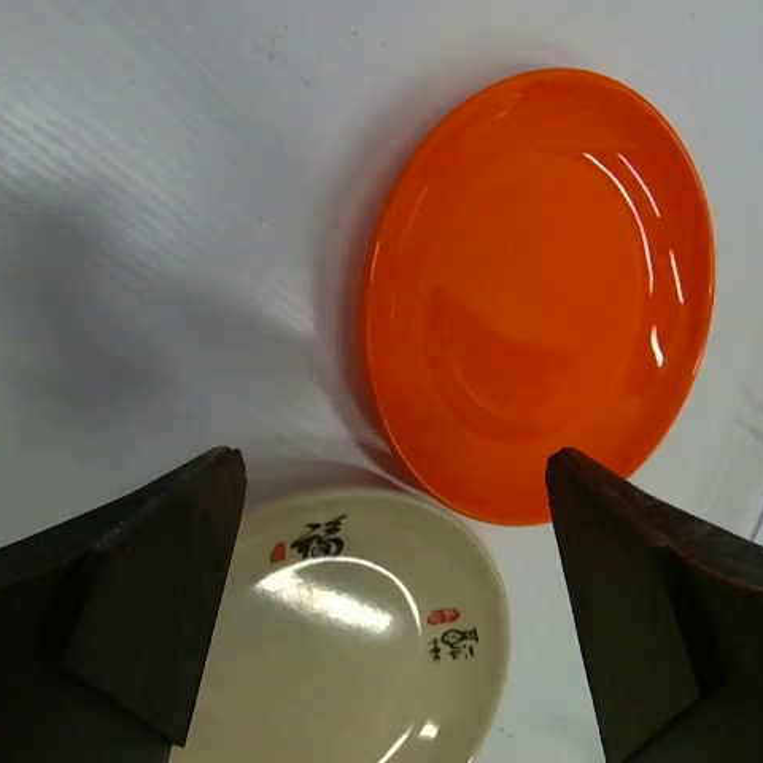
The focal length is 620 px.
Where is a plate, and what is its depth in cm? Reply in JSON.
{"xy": [539, 271], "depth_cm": 21.2}
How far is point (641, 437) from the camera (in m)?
0.24
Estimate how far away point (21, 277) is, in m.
0.14
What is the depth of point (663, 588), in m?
0.08
